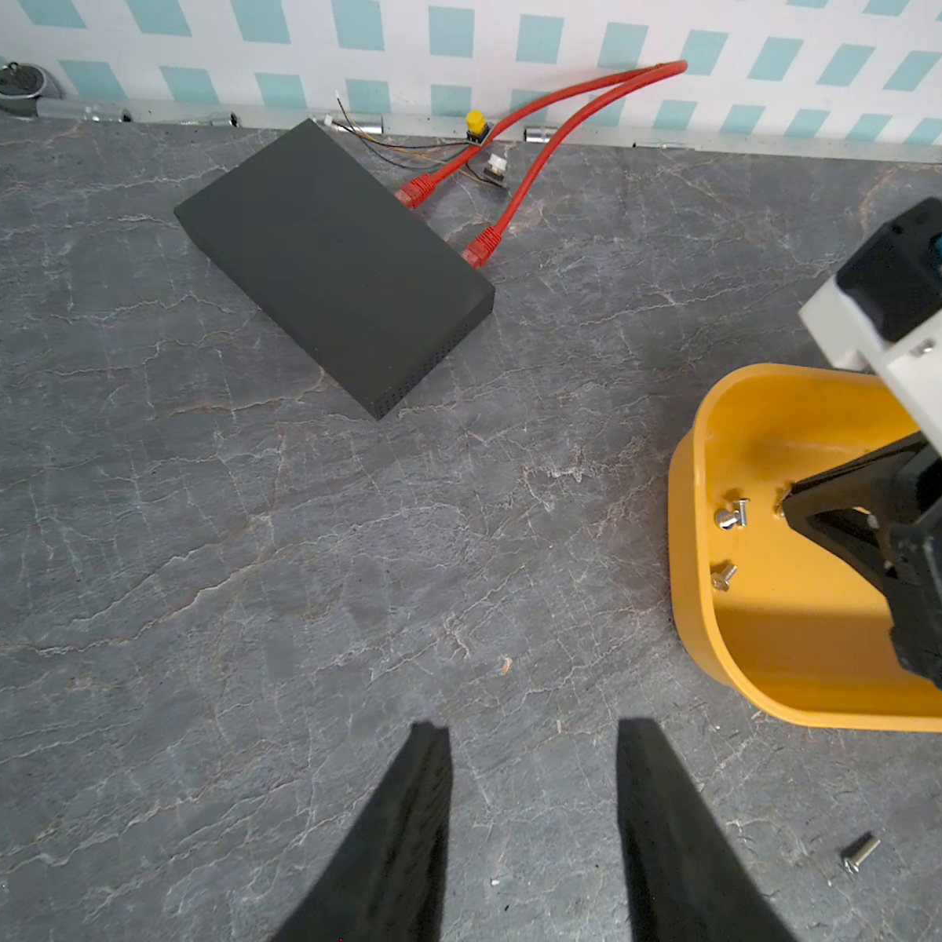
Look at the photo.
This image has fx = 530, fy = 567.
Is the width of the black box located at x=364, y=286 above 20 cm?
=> nope
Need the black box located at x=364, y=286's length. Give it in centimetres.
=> about 16.0 cm
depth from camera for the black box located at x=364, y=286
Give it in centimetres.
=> about 29.9 cm
